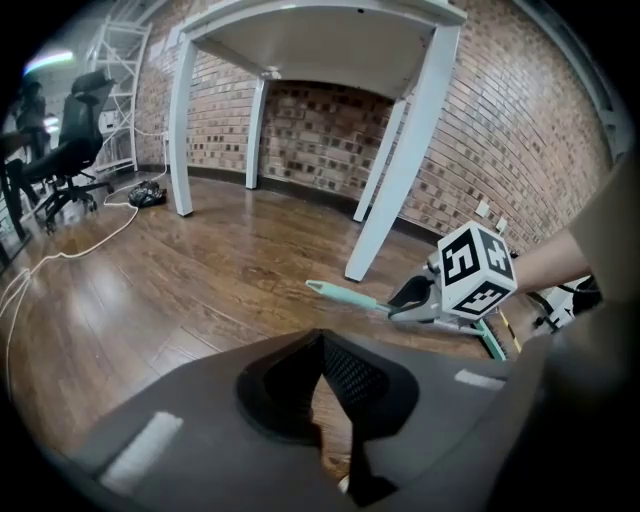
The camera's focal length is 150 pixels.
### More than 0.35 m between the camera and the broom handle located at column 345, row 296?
No.

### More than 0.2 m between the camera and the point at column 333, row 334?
No.

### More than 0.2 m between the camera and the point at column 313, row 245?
Yes.

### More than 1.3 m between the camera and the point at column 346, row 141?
No.

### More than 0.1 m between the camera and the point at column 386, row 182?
Yes.

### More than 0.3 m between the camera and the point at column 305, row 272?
Yes.

